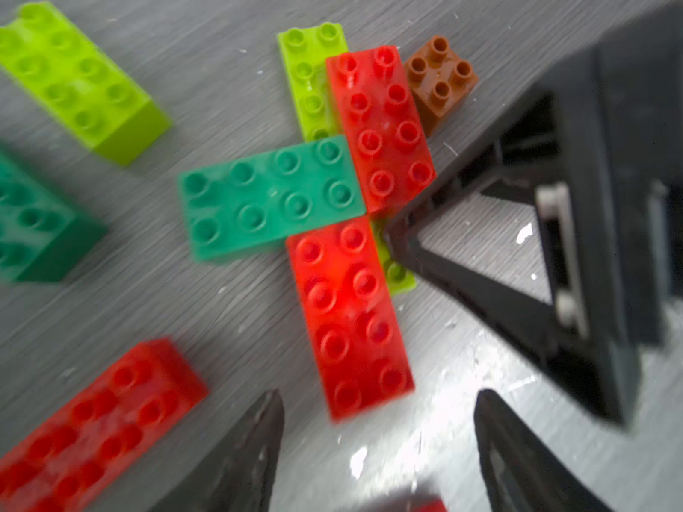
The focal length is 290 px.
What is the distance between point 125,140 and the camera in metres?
0.137

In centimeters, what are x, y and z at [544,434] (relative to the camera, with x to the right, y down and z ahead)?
(10.1, 8.3, 13.4)

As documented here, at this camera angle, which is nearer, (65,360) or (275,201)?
(275,201)

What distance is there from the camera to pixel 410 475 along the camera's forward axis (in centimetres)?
13.2

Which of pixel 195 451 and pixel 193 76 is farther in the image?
pixel 193 76

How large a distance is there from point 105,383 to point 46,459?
1.06 inches

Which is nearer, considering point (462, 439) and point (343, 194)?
point (343, 194)

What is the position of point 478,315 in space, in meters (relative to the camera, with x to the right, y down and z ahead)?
(0.039, 0.015, 0.077)

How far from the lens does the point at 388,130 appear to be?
0.364 ft

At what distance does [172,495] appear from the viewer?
0.063 m

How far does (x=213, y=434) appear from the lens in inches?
5.28

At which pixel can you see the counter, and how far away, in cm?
[399,436], 13.4 cm

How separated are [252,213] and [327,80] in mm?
61

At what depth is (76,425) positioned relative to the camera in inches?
4.52

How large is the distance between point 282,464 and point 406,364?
7.7 centimetres

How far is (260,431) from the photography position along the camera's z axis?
0.084 m

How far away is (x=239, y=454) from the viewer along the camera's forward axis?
0.240 feet

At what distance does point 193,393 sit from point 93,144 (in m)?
0.104
